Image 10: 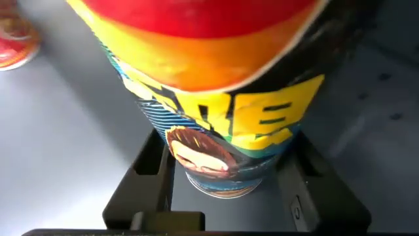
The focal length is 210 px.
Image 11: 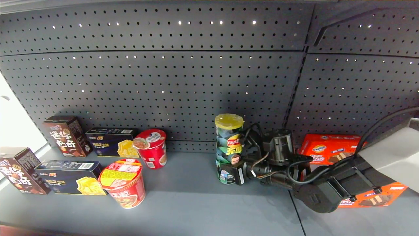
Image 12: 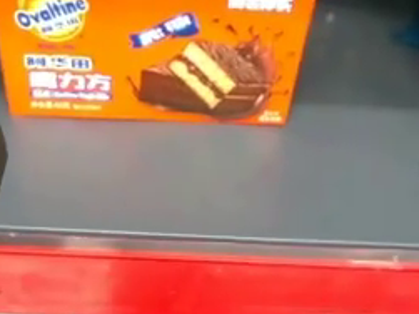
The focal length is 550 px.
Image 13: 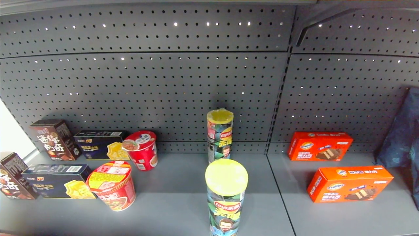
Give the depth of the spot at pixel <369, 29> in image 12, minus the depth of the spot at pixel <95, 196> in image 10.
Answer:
31.9 cm
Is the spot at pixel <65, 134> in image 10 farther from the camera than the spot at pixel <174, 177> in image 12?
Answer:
No
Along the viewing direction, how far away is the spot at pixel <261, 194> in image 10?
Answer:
16.4 cm
